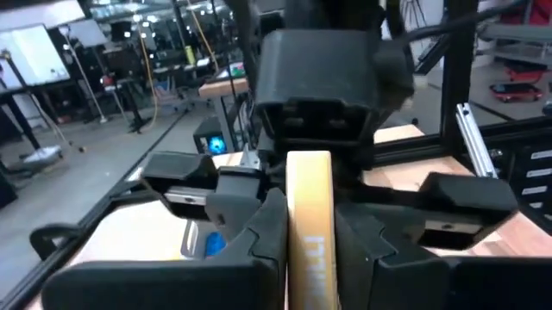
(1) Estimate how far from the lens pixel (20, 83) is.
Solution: 3.90m
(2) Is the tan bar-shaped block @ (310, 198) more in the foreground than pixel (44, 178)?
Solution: yes
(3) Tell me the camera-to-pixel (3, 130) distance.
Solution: 4.12m
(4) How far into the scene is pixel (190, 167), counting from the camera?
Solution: 0.14m
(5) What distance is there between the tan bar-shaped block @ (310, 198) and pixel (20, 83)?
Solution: 5.38m
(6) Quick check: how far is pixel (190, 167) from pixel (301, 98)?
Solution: 0.07m
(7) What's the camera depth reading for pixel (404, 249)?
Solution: 0.06m
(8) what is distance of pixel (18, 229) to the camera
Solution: 2.55m
